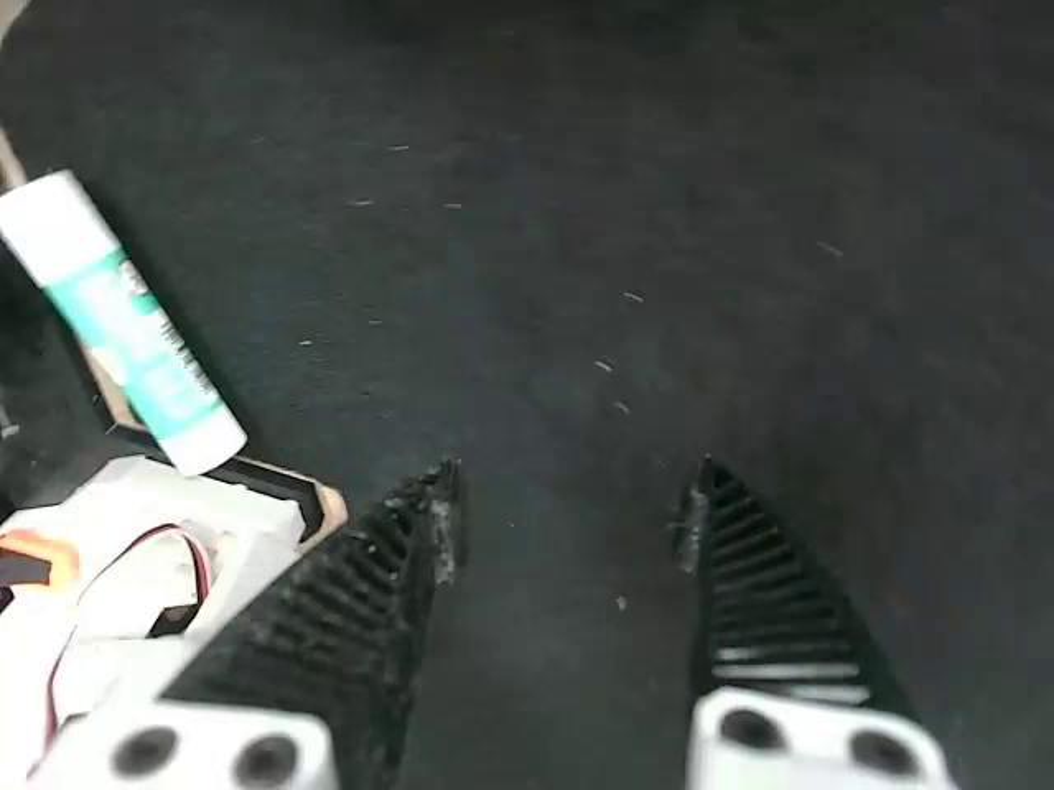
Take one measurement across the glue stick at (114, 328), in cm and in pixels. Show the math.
Real size ≈ 2.1 cm
Edges: (85, 349), (156, 298)
Size in pixels = sqrt((156 - 85)^2 + (349 - 298)^2) = 87 px
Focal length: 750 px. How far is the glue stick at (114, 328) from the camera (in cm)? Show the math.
Depth = focal length * real size / size in pixels = 750 * 2.1 / 87 = 18.1 cm
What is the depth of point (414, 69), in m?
0.18
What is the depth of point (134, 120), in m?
0.18
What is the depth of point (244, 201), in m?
0.19
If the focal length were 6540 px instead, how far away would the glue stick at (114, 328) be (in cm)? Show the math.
Depth = focal length * real size / size in pixels = 6540 * 2.1 / 87 = 157.9 cm
